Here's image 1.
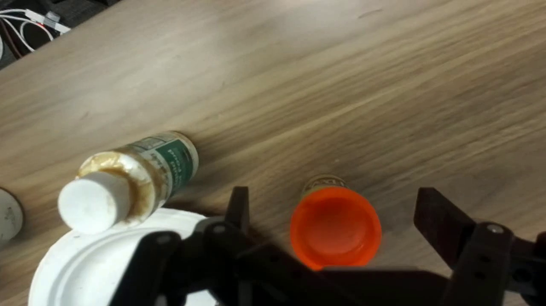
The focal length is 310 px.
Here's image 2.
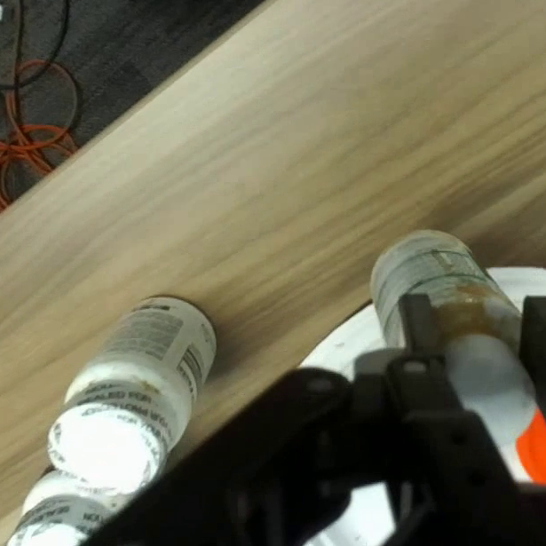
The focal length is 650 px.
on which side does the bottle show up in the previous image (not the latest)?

Left

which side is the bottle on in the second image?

Left

